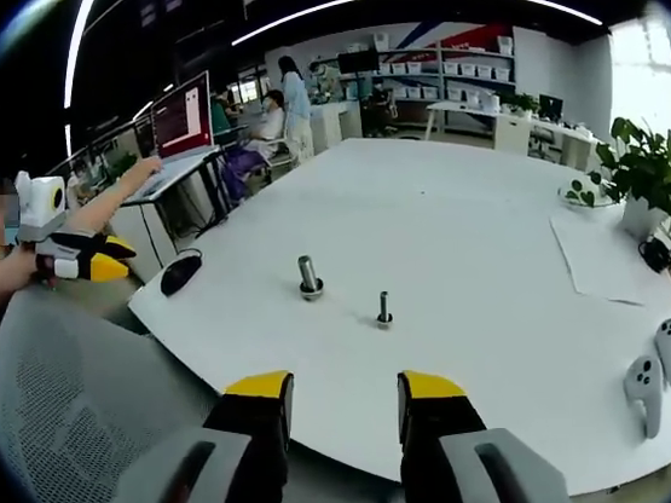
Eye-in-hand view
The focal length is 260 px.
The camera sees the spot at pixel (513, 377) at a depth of 0.217 m.
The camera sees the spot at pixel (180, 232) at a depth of 2.249 m.
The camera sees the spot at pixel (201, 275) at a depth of 0.466 m.
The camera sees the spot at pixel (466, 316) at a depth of 0.303 m.
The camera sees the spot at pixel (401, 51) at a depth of 4.214 m.
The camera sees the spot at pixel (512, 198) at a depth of 0.541 m.
